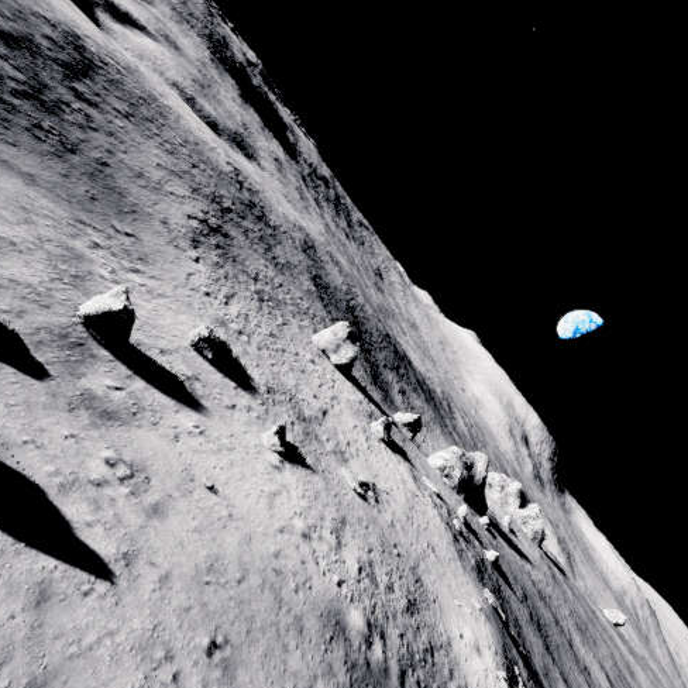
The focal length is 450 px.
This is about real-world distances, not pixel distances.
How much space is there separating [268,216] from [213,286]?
41.2 meters

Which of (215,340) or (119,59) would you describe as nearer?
(215,340)

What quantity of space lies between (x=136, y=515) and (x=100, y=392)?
5.90 meters

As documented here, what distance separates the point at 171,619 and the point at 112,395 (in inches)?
359

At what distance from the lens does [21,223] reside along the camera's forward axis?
2361 cm

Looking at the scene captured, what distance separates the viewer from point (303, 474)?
80.5 feet

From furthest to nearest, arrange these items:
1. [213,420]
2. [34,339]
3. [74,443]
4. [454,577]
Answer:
[454,577] → [213,420] → [34,339] → [74,443]

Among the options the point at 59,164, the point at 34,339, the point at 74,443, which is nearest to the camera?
the point at 74,443

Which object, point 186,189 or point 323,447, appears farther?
point 186,189

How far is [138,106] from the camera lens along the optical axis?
179 feet

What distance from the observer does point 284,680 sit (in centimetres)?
1093

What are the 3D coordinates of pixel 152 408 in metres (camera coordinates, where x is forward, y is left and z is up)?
(17.98, 7.62, -2.64)

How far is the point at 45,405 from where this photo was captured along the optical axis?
42.8ft

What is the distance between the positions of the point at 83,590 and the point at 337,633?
9.13m

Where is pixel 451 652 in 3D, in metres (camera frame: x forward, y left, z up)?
(21.64, -5.50, -15.79)

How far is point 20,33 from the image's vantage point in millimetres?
39600

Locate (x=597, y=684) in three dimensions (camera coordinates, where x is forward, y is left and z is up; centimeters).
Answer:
(5620, -3400, -4589)

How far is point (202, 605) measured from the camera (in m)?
10.8

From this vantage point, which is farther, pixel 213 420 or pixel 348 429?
pixel 348 429

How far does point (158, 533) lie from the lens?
1180cm

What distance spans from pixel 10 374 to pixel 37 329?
381 centimetres

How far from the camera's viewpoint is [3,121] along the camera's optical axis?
29.7 meters

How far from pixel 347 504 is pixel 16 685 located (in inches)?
798
